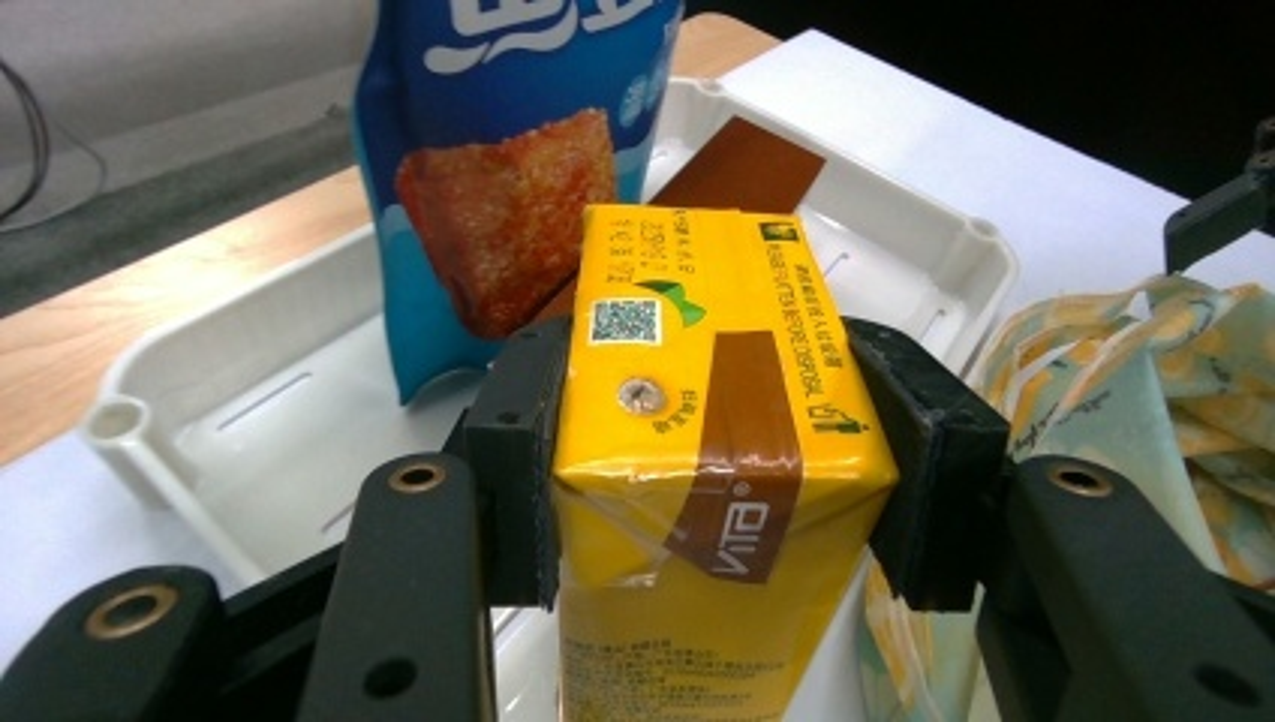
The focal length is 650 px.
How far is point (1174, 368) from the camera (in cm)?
23.6
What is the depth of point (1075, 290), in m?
0.358
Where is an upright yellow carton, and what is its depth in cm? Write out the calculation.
Position in the image: (714, 452)
Edge pixels: (554, 463), (894, 463)
Size in the image = 894 - 554 = 340 px
True size: about 4.2 cm
Depth = focal length * true size / size in the image = 650 * 4.2 / 340 = 8.0 cm
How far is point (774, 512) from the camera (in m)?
0.081
